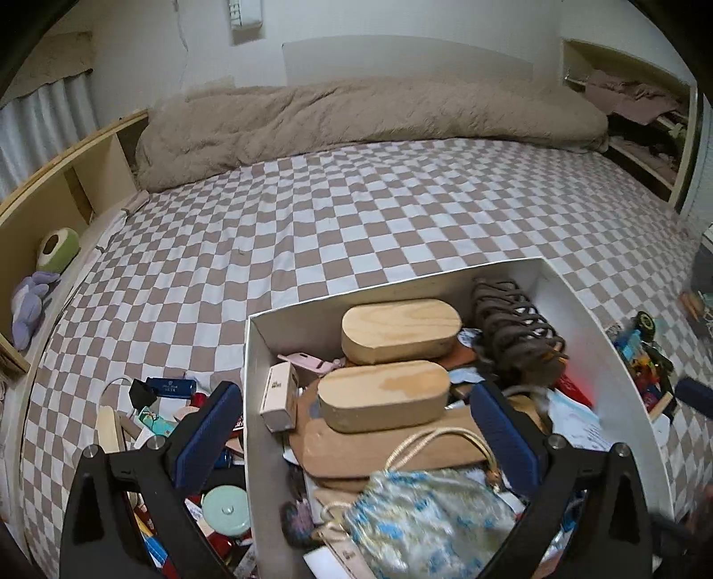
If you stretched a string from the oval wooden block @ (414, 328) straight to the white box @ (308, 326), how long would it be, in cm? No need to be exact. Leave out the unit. 8
